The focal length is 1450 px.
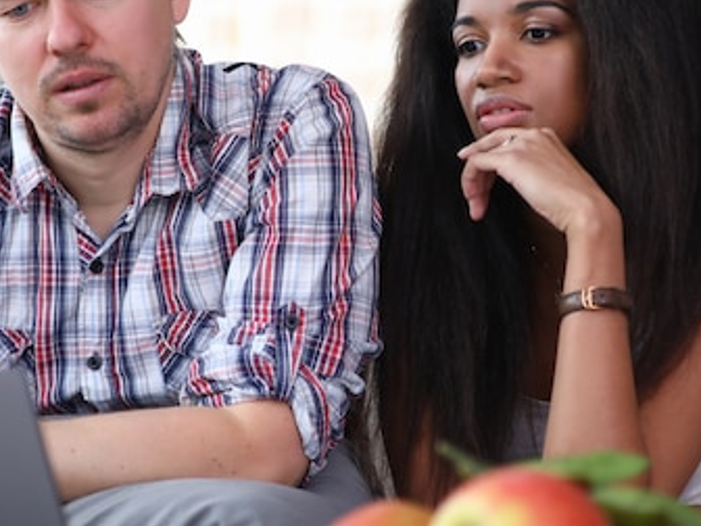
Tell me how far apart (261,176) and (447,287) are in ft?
0.75

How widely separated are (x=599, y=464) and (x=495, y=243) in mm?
990

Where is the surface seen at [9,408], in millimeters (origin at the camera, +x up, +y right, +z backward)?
(-60, -141, -599)

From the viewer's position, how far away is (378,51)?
11.4 feet

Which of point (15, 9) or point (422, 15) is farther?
point (422, 15)

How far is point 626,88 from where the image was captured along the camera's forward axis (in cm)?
148

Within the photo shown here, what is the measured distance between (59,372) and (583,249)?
20.4 inches

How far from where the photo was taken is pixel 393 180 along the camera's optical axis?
5.25 feet

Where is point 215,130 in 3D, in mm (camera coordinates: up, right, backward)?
(136, -138, -1481)

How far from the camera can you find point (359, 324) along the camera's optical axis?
4.43 feet

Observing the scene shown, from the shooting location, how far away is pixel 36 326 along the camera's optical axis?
142 centimetres

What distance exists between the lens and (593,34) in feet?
4.88

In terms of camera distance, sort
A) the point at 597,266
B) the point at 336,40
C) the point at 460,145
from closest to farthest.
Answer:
the point at 597,266 → the point at 460,145 → the point at 336,40

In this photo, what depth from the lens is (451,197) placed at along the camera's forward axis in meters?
1.55

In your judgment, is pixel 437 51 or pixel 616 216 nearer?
pixel 616 216

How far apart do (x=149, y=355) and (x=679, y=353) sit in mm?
510

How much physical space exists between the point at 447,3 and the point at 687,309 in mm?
467

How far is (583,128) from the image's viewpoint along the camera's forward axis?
1544mm

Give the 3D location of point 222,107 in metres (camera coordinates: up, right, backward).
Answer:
(0.16, -0.13, -1.50)

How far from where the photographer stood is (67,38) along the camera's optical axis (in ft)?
4.46

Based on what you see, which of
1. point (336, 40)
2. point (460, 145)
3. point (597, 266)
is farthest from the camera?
point (336, 40)

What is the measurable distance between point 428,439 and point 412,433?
0.02 m
